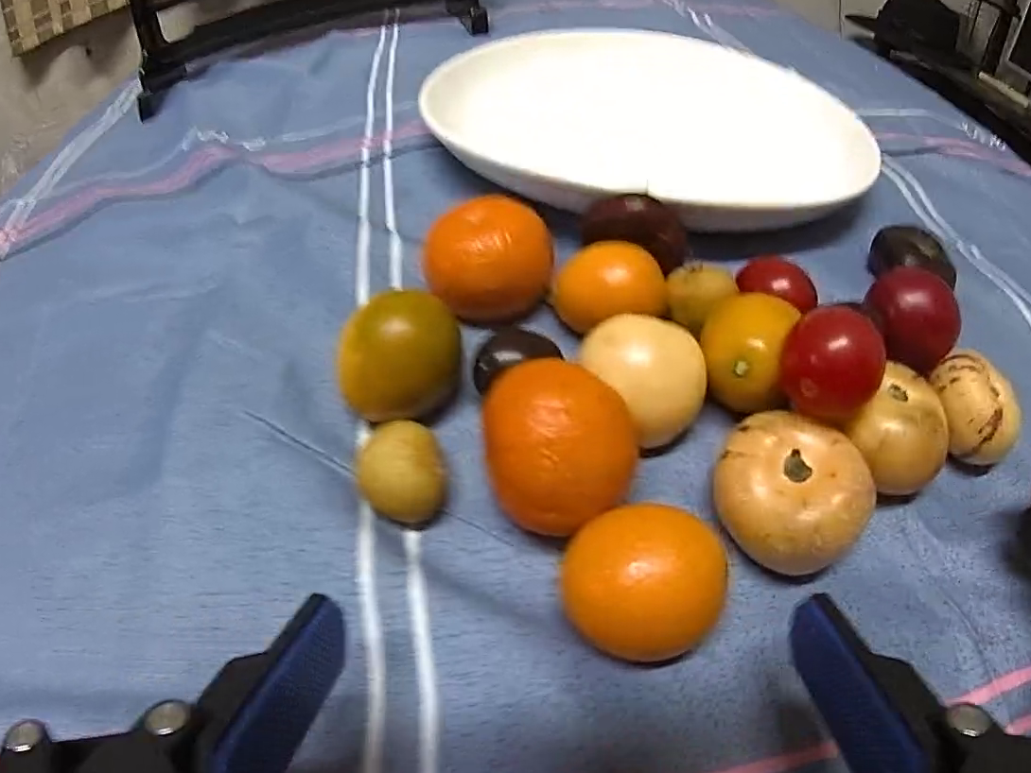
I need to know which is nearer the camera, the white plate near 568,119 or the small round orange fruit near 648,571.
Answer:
the small round orange fruit
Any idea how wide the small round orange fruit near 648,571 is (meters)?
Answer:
about 0.04 m
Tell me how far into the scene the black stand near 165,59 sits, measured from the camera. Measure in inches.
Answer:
about 15 in
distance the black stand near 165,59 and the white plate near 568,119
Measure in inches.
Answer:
about 18 in
